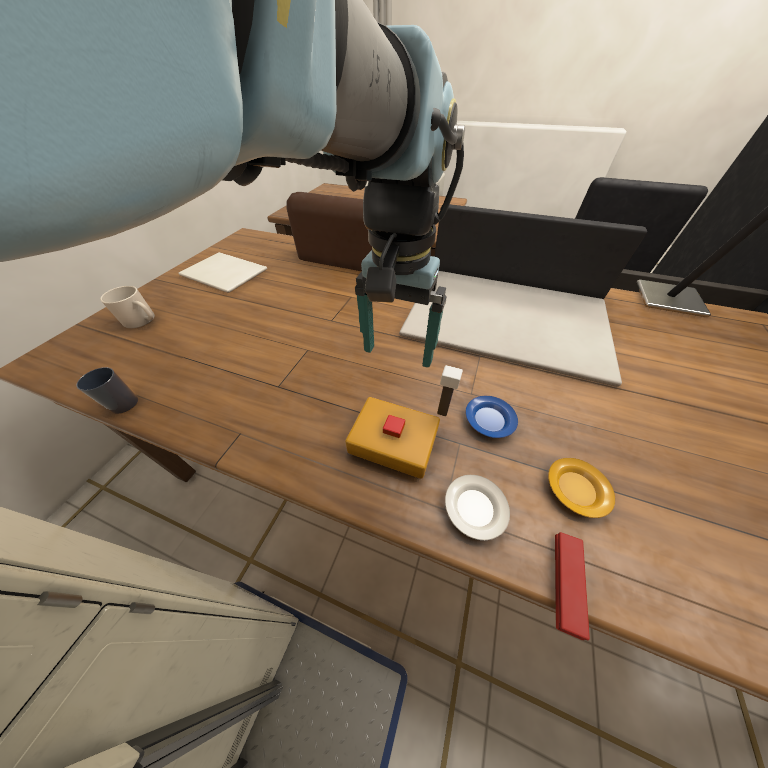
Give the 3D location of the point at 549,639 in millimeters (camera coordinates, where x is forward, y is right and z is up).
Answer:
(950, 546, -843)

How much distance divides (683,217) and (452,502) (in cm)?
169.0

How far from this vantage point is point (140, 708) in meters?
0.336

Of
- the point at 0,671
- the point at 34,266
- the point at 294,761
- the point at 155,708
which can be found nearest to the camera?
the point at 0,671

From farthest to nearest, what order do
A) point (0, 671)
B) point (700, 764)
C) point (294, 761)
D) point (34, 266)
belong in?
point (34, 266) → point (700, 764) → point (294, 761) → point (0, 671)

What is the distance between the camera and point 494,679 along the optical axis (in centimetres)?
88.6

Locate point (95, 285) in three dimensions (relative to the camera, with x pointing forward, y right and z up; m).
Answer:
(1.157, -1.159, 0.396)

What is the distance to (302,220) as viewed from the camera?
100.7cm

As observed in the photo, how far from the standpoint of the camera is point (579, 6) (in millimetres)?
2086

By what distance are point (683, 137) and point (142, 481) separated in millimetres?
4425

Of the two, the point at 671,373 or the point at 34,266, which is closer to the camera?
the point at 671,373

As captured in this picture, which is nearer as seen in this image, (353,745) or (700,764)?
(353,745)

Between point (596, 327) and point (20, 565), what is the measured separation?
109.8 centimetres

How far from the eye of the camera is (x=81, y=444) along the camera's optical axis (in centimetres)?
125.6

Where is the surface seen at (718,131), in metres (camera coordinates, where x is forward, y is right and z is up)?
(2.260, 2.626, 1.982)

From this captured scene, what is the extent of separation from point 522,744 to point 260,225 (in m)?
2.588

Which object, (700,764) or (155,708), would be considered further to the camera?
(700,764)

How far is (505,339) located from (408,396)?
32.9cm

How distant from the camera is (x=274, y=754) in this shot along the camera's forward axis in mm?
698

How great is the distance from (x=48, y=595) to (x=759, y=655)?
0.801m

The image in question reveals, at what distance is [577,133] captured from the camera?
7.779 feet

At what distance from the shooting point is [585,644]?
94.1 cm

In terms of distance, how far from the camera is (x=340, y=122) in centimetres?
11.1
